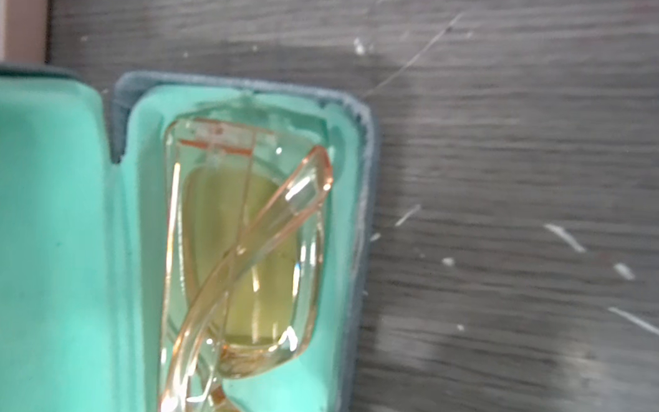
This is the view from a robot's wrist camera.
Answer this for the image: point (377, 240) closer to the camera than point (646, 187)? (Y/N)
N
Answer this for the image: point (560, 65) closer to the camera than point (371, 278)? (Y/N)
Y
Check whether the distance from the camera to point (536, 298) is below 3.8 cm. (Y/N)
N
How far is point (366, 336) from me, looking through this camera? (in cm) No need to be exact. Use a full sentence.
Point (366, 336) lies at roughly 11 cm from the camera.
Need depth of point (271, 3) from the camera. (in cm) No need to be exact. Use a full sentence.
Measured from the camera, point (271, 3) is 10 cm away.
